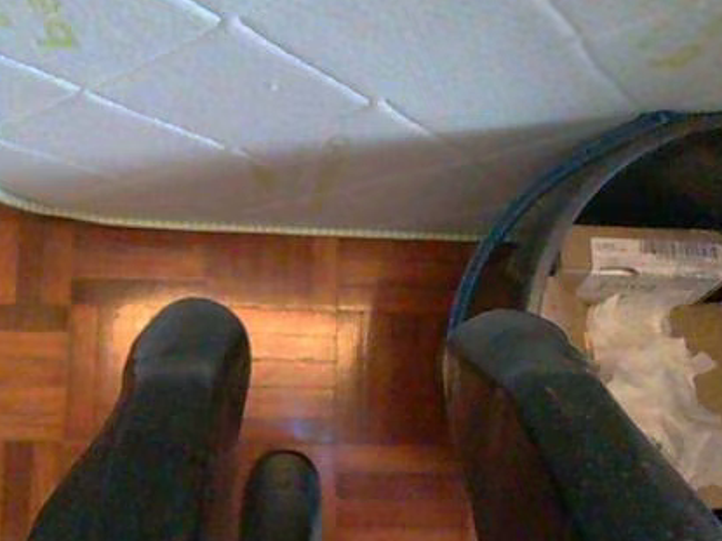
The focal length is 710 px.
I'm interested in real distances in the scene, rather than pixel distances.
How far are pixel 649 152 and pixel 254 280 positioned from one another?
1.189 ft

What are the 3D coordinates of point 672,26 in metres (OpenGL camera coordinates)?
(0.118, 0.093, -0.284)

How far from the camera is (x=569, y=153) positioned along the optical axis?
408mm

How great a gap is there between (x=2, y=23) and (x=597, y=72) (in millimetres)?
246

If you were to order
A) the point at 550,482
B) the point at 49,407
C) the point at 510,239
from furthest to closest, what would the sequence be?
the point at 49,407 → the point at 510,239 → the point at 550,482

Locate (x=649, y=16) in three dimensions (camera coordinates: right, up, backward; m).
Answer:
(0.107, 0.094, -0.276)

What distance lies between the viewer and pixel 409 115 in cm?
35.3

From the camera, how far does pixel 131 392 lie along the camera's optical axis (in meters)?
0.074

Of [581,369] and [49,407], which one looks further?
[49,407]

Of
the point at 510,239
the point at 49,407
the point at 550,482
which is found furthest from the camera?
the point at 49,407

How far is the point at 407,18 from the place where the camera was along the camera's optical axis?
0.875 ft

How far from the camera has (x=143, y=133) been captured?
0.369 m

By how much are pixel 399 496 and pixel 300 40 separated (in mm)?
456

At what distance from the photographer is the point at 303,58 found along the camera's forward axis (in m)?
0.291

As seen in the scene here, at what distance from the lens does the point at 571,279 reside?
0.479m

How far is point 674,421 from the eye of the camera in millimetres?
484

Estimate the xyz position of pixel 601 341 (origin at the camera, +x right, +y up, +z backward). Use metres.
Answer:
(0.160, -0.049, -0.487)

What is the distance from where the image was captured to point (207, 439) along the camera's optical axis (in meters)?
0.067

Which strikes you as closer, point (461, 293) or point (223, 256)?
point (461, 293)

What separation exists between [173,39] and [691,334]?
40.4 cm

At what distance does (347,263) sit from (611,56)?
369mm

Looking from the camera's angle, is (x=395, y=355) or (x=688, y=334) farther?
(x=395, y=355)

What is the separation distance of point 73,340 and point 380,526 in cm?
31.9
